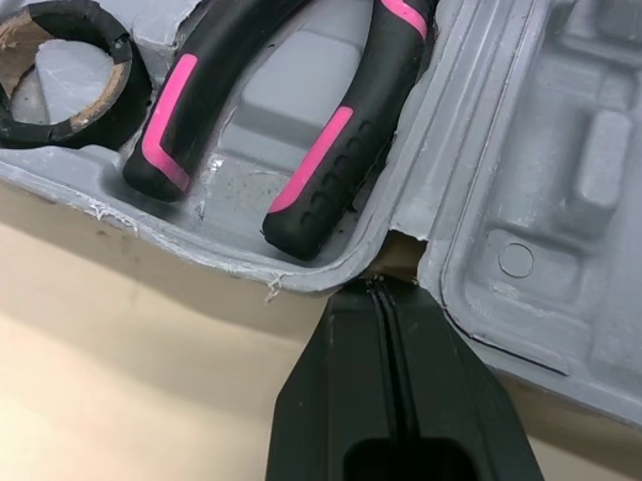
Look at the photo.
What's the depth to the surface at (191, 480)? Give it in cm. Roughly 9.6 cm.
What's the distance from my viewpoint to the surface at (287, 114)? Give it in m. The surface at (287, 114) sits about 0.116 m away.
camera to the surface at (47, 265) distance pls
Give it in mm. The depth is 115 mm.
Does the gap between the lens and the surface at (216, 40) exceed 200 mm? No.
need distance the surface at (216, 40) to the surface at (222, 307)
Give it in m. Around 0.062 m, point to point.
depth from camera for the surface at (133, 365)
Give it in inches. Approximately 4.1 in.
